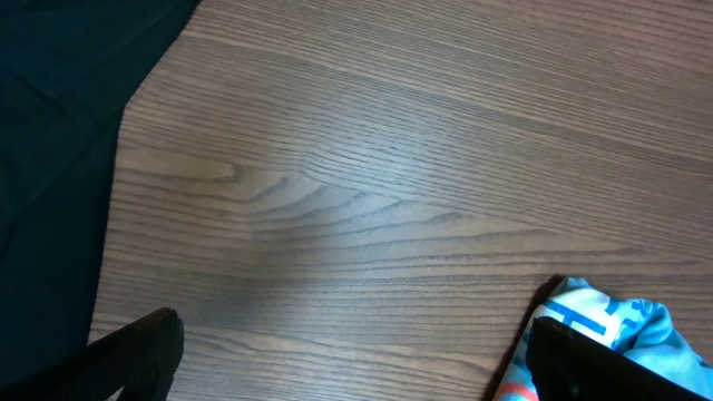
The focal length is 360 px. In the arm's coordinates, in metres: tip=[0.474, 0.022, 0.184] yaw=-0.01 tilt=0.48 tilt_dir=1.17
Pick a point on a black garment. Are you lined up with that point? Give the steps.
Black garment: pixel (82, 46)
Where the gripper would land: (308, 241)
Offset right in the image ≈ -0.153 m
Offset up in the image ≈ 0.133 m
Image right, in the arm's axes = (cos(yaw), sin(yaw)) = (cos(-0.01), sin(-0.01)) = (1.000, -0.010)
Image up, in the arm's axes = (-sin(yaw), cos(yaw)) = (0.010, 1.000)
Move = offset right * image right + offset up * image up = -0.153 * (1.000, -0.010) + 0.133 * (0.010, 1.000) = (-0.152, 0.135) m
New position = tip + move = (0.474, 0.022) + (-0.152, 0.135) = (0.322, 0.157) m
Length of the move = sqrt((-0.152)^2 + 0.135^2) = 0.203 m
Lined up (within 0.02 m)? 0.203 >= 0.02, so no
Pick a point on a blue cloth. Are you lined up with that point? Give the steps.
Blue cloth: pixel (627, 324)
Where the gripper would land: (308, 241)
Offset right in the image ≈ 0.260 m
Offset up in the image ≈ -0.067 m
Image right, in the arm's axes = (cos(yaw), sin(yaw)) = (cos(-0.01), sin(-0.01)) = (1.000, -0.010)
Image up, in the arm's axes = (-sin(yaw), cos(yaw)) = (0.010, 1.000)
Move = offset right * image right + offset up * image up = 0.260 * (1.000, -0.010) + (-0.067) * (0.010, 1.000) = (0.259, -0.070) m
New position = tip + move = (0.474, 0.022) + (0.259, -0.070) = (0.733, -0.048) m
Length of the move = sqrt(0.259^2 + (-0.070)^2) = 0.268 m
Lined up (within 0.02 m)? 0.268 >= 0.02, so no
